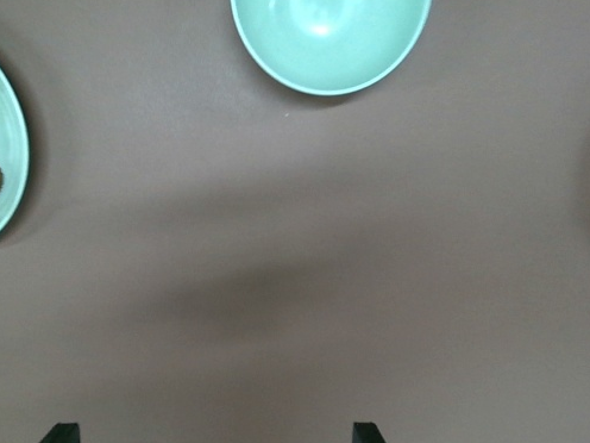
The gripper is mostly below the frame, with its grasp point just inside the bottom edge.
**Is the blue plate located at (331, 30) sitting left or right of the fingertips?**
Right, I think.

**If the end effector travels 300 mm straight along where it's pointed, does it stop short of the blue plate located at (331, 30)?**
no

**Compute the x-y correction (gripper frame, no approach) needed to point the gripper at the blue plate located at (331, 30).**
It's 74 mm right and 218 mm up.

